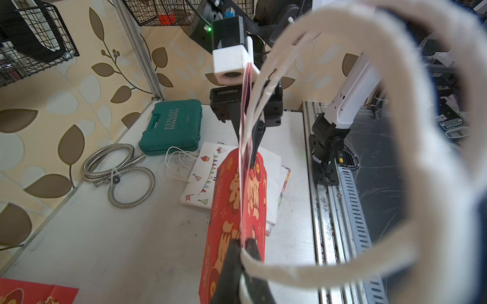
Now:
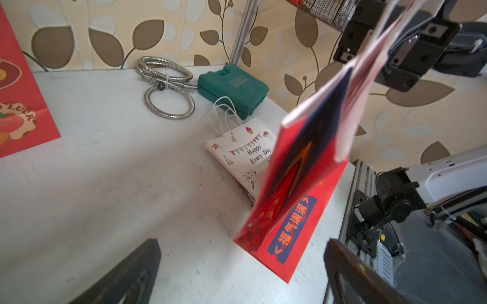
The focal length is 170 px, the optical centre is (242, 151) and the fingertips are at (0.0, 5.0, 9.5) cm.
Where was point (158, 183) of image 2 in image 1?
[167, 261]
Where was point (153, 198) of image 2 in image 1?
[170, 274]
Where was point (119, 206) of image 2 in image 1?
[154, 298]
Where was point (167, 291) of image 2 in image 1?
out of view
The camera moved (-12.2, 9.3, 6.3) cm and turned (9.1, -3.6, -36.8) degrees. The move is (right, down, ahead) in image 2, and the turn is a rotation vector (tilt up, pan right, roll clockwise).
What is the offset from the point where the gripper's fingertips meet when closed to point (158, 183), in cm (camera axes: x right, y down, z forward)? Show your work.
Same point in image 1: (167, 261)
Lens distortion: small, but non-square pixels can throw off triangulation
Depth by eye ≈ 31.1 cm
Right of the camera ≈ -15.3 cm
Down from the camera ≈ 5.5 cm
From the fingertips = (right, down, depth) - fingertips = (-15.3, 5.5, 31.1) - (0.0, 5.0, 9.5) = (-15.3, 0.5, 21.6) cm
Between the fingers? no
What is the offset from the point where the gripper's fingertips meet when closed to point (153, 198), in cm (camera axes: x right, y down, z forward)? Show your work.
Same point in image 1: (170, 274)
Lens distortion: small, but non-square pixels can throw off triangulation
Depth by eye ≈ 29.1 cm
Right of the camera ≈ -15.3 cm
Down from the camera ≈ 7.5 cm
From the fingertips = (right, down, depth) - fingertips = (-15.3, 7.5, 29.1) - (0.0, 5.0, 9.5) = (-15.3, 2.5, 19.6) cm
Between the fingers? no
